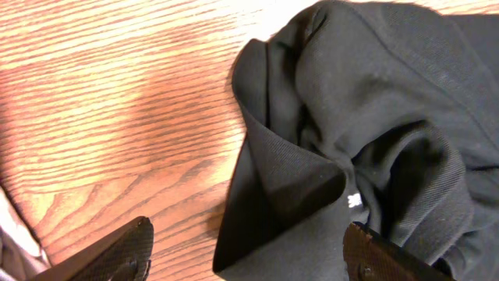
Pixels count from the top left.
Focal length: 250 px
Prompt: Whether the black garment seen at [366, 90] is to the gripper's right.
[1] Yes
[2] No
Response: [1]

Prompt: What is the remaining forward travel for the fingers to reach the black garment seen at [366, 90]?
[1] 0.084 metres
[2] 0.183 metres
[3] 0.397 metres
Response: [1]

Prompt: In the end effector's frame, where vertically is the black garment seen at [366, 90] compared with the gripper's line of pointing?
[1] up: 0.032 metres
[2] down: 0.032 metres
Response: [1]

